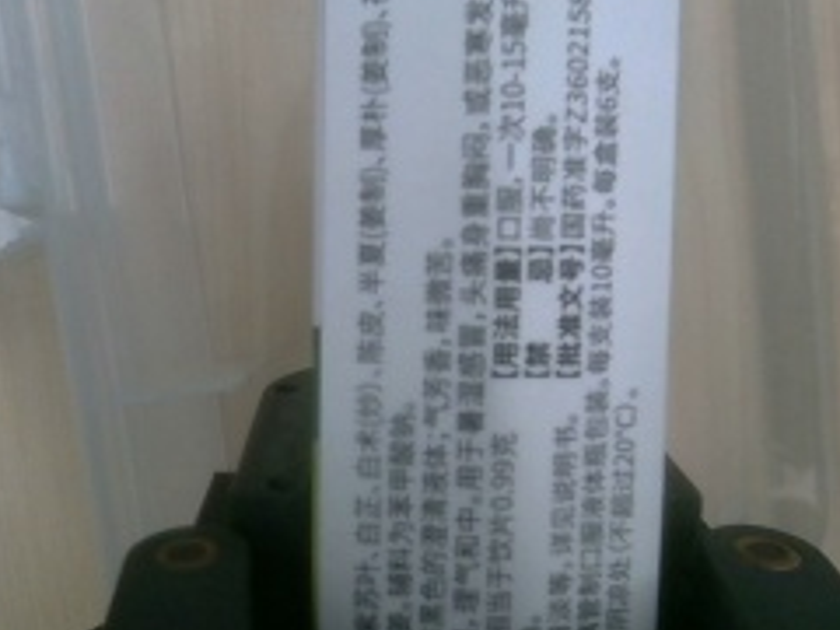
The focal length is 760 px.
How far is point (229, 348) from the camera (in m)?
0.215
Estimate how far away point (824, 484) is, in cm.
23.5
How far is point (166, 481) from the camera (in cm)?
21.8
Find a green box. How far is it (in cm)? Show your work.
Pixel: (495, 309)
Endpoints: (324, 374), (667, 379)
Size in pixels = √((667 − 324)² + (379 − 374)²) = 343 px
Physical size ≈ 3.0 cm
Depth = focal length × physical size / size in pixels = 760 × 3.0 / 343 = 6.6 cm
